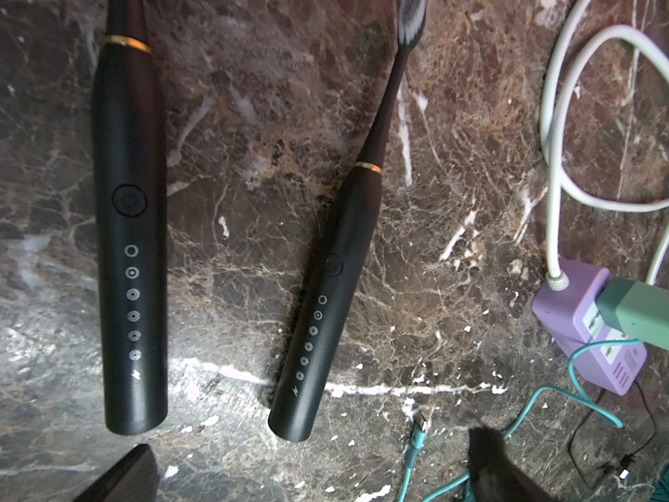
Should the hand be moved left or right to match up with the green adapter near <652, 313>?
Should be right.
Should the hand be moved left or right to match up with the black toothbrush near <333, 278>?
Should be right.
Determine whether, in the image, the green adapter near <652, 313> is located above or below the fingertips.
The green adapter near <652, 313> appears above the fingertips in the image.
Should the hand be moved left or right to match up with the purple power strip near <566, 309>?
Should be right.
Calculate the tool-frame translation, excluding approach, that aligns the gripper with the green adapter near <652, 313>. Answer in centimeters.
To center the green adapter near <652, 313> on the tool axis, the gripper moves 23.3 cm right and 3.1 cm down.
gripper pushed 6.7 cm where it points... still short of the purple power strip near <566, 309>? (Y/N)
Y
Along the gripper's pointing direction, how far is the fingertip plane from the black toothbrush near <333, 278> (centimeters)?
Approximately 7.7 cm.
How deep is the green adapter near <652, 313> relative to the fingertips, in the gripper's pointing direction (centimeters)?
About 12.3 cm.
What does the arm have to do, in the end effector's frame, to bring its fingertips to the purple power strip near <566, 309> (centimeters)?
Go 19.6 cm right, 4.3 cm down and 14.7 cm forward.
